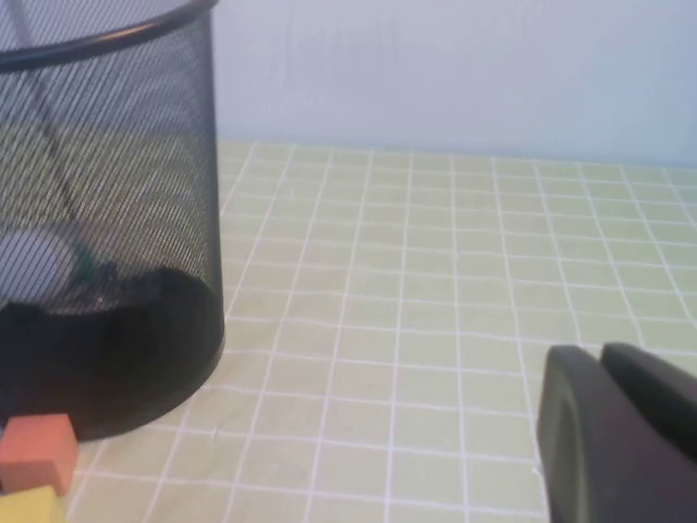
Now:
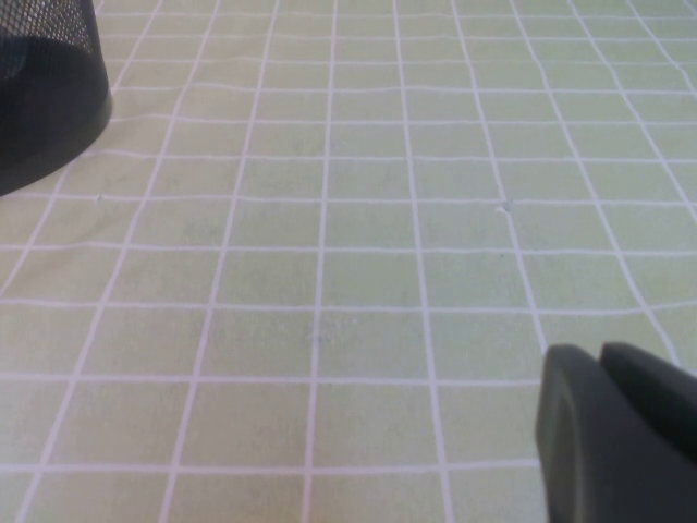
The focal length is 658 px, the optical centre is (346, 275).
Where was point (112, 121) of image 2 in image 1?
[225, 353]
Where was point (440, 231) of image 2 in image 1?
[484, 490]
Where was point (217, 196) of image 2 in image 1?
[305, 438]
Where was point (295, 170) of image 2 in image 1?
[368, 414]
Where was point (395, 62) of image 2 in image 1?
[453, 303]
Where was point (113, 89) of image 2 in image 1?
[226, 319]
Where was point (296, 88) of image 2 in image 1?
[371, 326]
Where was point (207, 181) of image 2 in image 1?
[298, 421]
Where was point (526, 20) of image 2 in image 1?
[566, 262]
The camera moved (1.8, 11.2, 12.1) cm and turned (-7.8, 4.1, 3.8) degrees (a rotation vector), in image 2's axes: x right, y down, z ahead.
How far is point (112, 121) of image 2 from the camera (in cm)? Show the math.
Same point in image 1: (225, 353)
Lens distortion: small
Corrected for the turn = (225, 353) rotated by (7.8, -4.1, -3.8) degrees = (179, 273)
Shift in y = 273 - 121 = 152 px
Pixels from centre = 273 - 275 = -2 px
Depth = (focal length · move down - pixels from centre · move ahead) / shift = (658 · 11.2 - (-2) · 12.1) / 152 = (7369.6 - (-24.2)) / 152 = 7393.8 / 152 = 48.6 cm
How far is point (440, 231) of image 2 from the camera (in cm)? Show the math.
Same point in image 1: (484, 490)
Lens distortion: small
Corrected for the turn = (484, 490) rotated by (7.8, -4.1, -3.8) degrees = (442, 385)
Shift in y = 385 - 231 = 154 px
Pixels from centre = 385 - 275 = 110 px
Depth = (focal length · move down - pixels from centre · move ahead) / shift = (658 · 11.2 - 110 · 12.1) / 154 = (7369.6 - 1331) / 154 = 6038.6 / 154 = 39.2 cm
